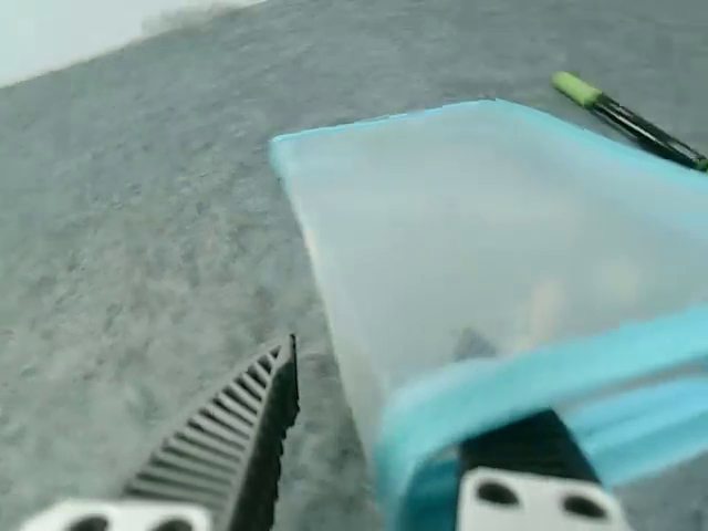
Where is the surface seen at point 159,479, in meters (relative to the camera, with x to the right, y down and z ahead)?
(-0.031, 0.034, 0.081)

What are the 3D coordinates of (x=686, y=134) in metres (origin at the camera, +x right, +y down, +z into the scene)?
(0.169, -0.067, 0.253)

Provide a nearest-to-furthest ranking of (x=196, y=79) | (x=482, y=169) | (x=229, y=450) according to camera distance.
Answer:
1. (x=229, y=450)
2. (x=482, y=169)
3. (x=196, y=79)

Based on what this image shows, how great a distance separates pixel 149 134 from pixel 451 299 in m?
0.23

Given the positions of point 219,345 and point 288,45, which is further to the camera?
point 288,45

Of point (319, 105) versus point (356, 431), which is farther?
point (319, 105)

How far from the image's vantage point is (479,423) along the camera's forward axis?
0.298 feet

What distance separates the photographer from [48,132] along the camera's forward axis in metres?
0.33

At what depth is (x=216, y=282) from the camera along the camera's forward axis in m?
0.24

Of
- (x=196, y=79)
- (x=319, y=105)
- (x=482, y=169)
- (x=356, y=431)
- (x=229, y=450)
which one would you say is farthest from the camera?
(x=196, y=79)

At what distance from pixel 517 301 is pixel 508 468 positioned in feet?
0.39

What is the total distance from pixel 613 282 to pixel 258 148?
0.20 m

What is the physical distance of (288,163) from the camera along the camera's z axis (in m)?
0.28

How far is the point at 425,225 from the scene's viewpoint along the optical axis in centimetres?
22.1

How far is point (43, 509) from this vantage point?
7.47 inches

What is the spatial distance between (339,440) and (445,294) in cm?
6.9

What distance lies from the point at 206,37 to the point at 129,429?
29.1 centimetres

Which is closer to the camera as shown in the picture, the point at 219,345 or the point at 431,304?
the point at 431,304

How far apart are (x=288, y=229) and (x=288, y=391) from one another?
0.475 ft

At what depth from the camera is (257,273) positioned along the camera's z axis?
240 millimetres

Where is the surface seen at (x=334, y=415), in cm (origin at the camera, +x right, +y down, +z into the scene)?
(-0.7, 5.8, 19.4)

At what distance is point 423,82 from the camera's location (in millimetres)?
307

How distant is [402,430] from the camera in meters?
0.09
